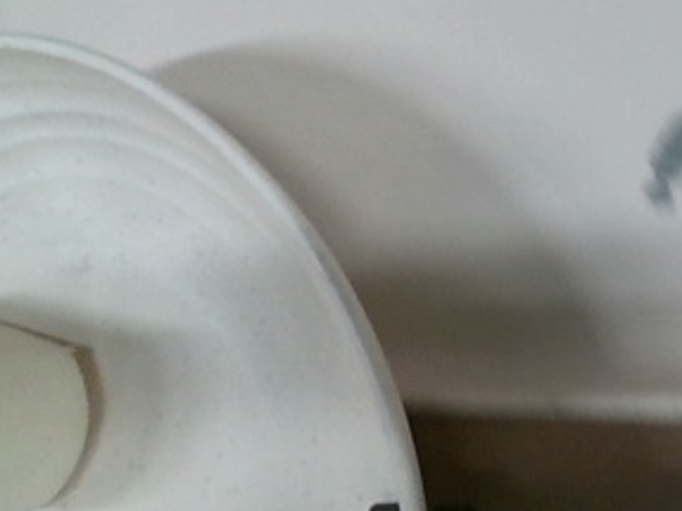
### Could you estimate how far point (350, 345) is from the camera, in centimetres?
15.5 cm

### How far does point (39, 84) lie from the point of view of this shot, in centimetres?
18.9 cm

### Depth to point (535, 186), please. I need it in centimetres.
17.6 cm

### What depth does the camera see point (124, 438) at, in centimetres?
21.1 cm

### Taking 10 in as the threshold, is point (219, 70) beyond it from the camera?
no

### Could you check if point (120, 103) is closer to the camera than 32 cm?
yes

